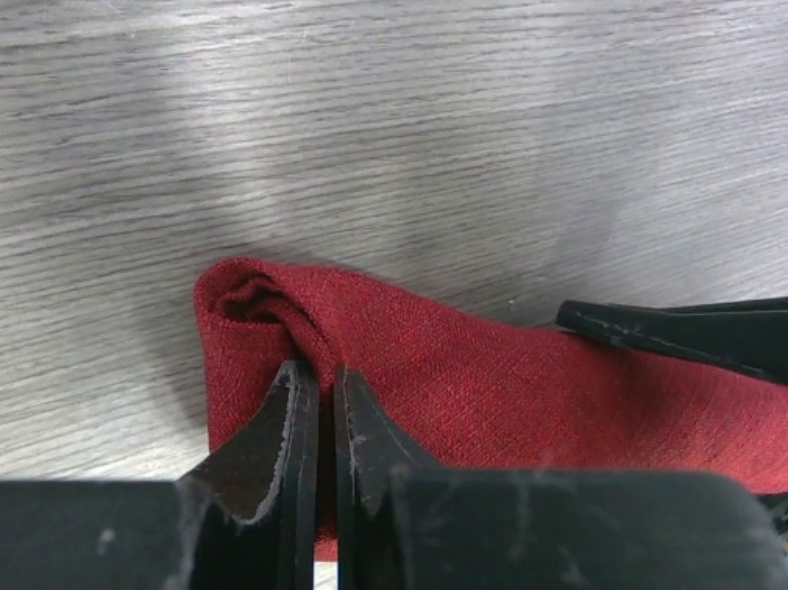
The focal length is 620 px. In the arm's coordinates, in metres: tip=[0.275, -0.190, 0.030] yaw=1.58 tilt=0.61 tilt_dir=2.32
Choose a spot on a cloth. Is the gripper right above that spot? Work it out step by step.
Cloth: at (489, 394)
Where the gripper would land: (290, 342)
Gap right in the picture ~ 0.041 m
Gap up in the picture ~ -0.009 m
Picture right, in the arm's axes = (cos(yaw), sin(yaw)) = (cos(1.58), sin(1.58)) = (-0.009, 1.000)
Picture up, in the arm's axes = (-sin(yaw), cos(yaw)) = (-1.000, -0.009)
Move = gap right * picture right + gap up * picture up = 0.041 * (-0.009, 1.000) + (-0.009) * (-1.000, -0.009) = (0.009, 0.041) m
Goal = tip + move = (0.275, -0.190) + (0.009, 0.041) = (0.284, -0.149) m
Length of the move = sqrt(0.009**2 + 0.041**2) = 0.042 m
Lined up (within 0.02 m)? 0.042 >= 0.02, so no
